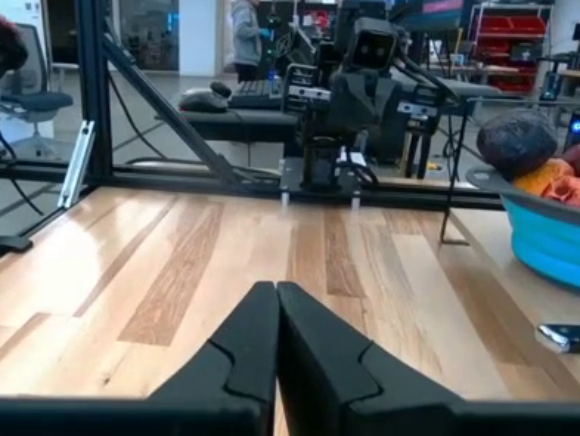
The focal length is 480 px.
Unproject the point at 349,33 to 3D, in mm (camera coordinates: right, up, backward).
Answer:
(70, 225, -599)

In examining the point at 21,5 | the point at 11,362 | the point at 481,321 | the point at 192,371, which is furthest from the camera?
the point at 21,5

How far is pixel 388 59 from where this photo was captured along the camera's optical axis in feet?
1.847

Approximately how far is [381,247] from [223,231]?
7.86 inches

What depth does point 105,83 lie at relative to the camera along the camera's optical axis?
70.8 centimetres

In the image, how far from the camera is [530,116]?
0.477m

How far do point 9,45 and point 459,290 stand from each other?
30.87 inches

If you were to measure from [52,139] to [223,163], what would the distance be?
3.648m

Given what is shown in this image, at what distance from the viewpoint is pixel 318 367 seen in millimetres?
70

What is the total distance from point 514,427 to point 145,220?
24.88 inches

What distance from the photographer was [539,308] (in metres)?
0.408

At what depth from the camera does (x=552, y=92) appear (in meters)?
4.296

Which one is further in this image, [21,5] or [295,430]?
[21,5]

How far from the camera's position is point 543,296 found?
1.404ft

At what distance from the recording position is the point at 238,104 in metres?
1.191

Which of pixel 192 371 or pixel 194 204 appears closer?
pixel 192 371

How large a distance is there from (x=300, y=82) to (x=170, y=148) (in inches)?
14.01

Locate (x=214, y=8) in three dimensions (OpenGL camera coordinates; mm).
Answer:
(-656, 1801, -4074)

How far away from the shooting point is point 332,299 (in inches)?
18.98

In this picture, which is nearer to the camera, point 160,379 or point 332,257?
point 160,379

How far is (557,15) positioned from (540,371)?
4617mm

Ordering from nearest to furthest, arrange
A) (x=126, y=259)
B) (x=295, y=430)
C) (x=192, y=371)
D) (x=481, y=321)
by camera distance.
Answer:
(x=192, y=371) → (x=295, y=430) → (x=481, y=321) → (x=126, y=259)

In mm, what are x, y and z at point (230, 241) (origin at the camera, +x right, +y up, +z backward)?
(-75, -29, -590)
